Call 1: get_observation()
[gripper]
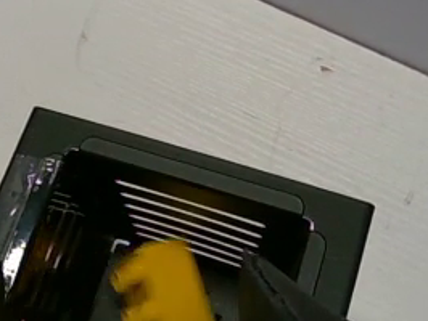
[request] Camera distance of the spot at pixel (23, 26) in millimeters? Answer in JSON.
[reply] {"result_mm": 355}
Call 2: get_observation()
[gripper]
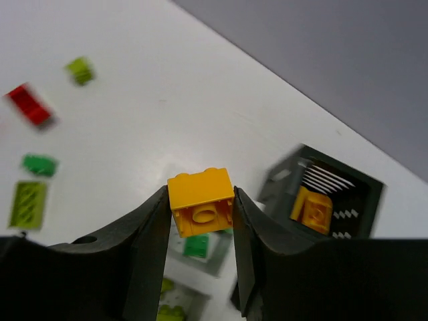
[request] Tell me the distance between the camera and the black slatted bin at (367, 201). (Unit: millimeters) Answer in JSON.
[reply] {"result_mm": 290}
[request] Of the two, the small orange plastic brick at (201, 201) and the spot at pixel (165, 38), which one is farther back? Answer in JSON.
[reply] {"result": "spot at pixel (165, 38)"}
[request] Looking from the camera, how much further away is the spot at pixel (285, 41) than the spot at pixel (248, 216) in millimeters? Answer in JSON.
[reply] {"result_mm": 304}
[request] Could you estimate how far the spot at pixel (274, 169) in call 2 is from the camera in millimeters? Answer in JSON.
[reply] {"result_mm": 391}
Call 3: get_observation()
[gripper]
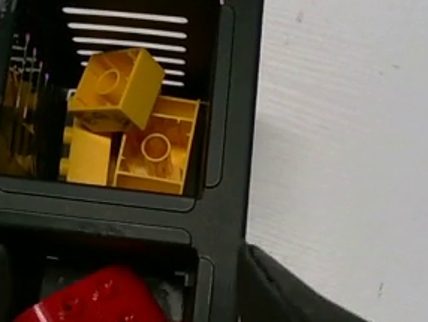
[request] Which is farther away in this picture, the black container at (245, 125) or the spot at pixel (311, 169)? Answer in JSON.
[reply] {"result": "spot at pixel (311, 169)"}
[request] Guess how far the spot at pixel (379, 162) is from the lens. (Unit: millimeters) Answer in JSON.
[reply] {"result_mm": 346}
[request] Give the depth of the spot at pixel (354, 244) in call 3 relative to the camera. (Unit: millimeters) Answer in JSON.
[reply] {"result_mm": 332}
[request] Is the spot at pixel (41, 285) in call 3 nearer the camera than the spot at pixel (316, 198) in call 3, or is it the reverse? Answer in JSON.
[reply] {"result": "spot at pixel (41, 285) in call 3"}
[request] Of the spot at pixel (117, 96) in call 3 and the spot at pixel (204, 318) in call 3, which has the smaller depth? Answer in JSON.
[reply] {"result": "spot at pixel (204, 318) in call 3"}
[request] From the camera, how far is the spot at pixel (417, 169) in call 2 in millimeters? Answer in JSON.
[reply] {"result_mm": 437}
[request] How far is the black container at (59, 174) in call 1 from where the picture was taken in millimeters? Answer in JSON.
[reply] {"result_mm": 186}
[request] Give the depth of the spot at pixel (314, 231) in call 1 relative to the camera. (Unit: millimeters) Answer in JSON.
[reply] {"result_mm": 181}
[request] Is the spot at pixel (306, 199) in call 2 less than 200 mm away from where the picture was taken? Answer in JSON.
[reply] {"result": false}
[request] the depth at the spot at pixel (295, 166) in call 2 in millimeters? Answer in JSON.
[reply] {"result_mm": 292}
